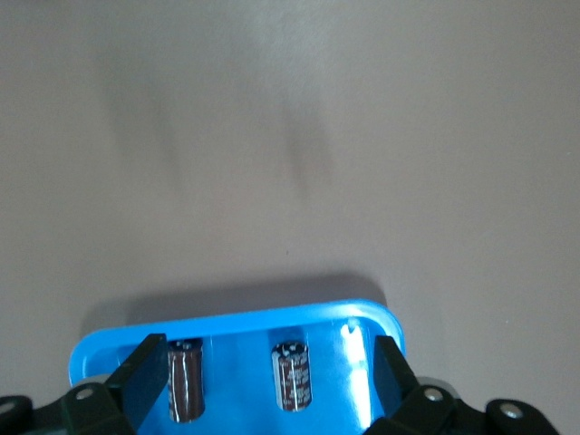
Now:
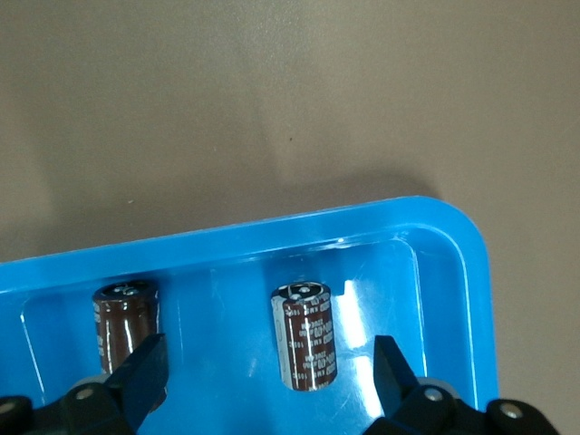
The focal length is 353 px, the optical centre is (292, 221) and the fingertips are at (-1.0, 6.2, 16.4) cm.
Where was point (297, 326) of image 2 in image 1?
[286, 372]
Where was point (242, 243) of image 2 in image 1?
[254, 322]
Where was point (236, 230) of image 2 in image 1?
[250, 315]
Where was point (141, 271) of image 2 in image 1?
[193, 336]
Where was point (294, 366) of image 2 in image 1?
[284, 396]
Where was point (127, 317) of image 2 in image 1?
[185, 363]
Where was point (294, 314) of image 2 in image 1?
[285, 365]
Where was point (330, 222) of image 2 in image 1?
[308, 312]
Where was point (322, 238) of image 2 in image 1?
[304, 321]
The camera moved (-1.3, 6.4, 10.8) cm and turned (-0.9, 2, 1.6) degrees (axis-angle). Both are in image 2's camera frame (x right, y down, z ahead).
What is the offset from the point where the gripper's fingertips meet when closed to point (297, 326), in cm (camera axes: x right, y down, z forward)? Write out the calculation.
In image 1: (286, 372)
Lens distortion: small
Corrected for the turn = (286, 372) rotated by (0.9, -2, -1.6) degrees = (278, 366)
Parallax in y = 366 - 326 = 40 px
Pixels from centre = 366 - 221 = 145 px
Depth = (focal length × move down - pixels from centre × move ahead) / parallax = (353 × 6.4 - 145 × 10.8) / 40 = (2259.2 - 1566) / 40 = 693.2 / 40 = 17.3 cm
Right of the camera = (x - centre x) × depth / focal length = (297 - 292) × 17.3 / 353 = 0.2 cm
Down from the camera = (y - centre y) × depth / focal length = (326 - 221) × 17.3 / 353 = 5.1 cm
Offset = (right, down, depth) - fingertips = (0.2, 5.1, 17.3) - (-1.0, 6.2, 16.4) = (1.2, -1.1, 0.9) cm
If I closed now, would that point be between the fingertips? maybe
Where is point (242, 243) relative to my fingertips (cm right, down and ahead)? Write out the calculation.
In image 1: (254, 322)
Lens distortion: small
Corrected for the turn = (254, 322) rotated by (0.9, -2, -1.6) degrees = (244, 318)
Parallax in y = 318 - 243 = 75 px
Pixels from centre = 318 - 221 = 97 px
Depth = (focal length × move down - pixels from centre × move ahead) / parallax = (353 × 6.4 - 97 × 10.8) / 75 = (2259.2 - 1047.6) / 75 = 1211.6 / 75 = 16.2 cm
Right of the camera = (x - centre x) × depth / focal length = (242 - 292) × 16.2 / 353 = -2.3 cm
Down from the camera = (y - centre y) × depth / focal length = (243 - 221) × 16.2 / 353 = 1.0 cm
Offset = (right, down, depth) - fingertips = (-2.3, 1.0, 16.2) - (-1.0, 6.2, 16.4) = (-1.3, -5.2, -0.2) cm
If I closed now, would that point be between the fingertips? no
